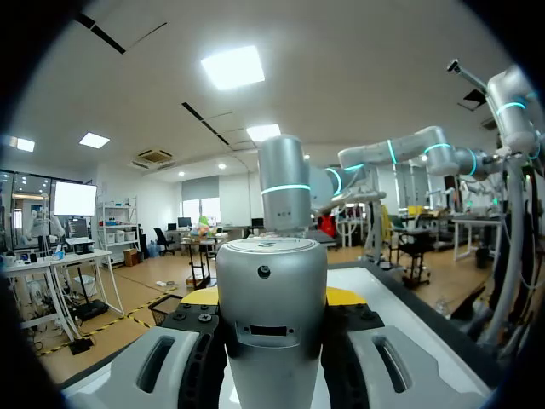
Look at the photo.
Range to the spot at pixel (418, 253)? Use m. Roughly 1.804 m.
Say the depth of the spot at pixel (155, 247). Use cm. Roughly 418.8 cm.
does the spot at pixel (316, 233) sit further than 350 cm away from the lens No.
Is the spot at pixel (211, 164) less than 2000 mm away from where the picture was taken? No.
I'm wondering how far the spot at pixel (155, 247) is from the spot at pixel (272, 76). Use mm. Roughly 4950 mm.
